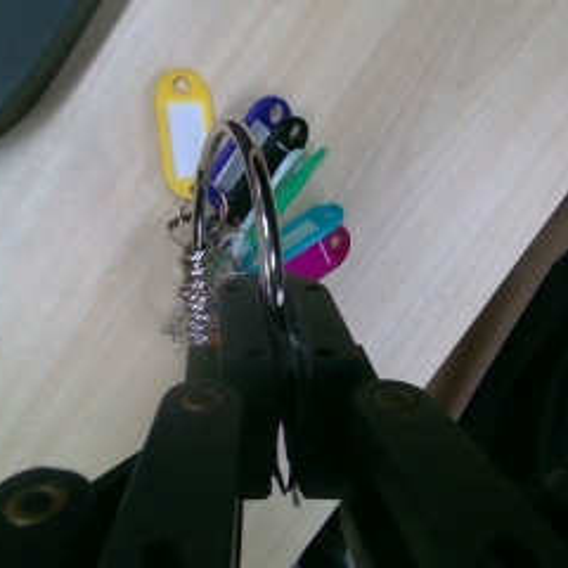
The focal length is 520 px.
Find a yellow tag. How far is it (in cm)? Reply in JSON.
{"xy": [183, 100], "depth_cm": 19.1}
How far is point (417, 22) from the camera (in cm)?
20.1
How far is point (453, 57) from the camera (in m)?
0.206
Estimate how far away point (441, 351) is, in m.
0.233
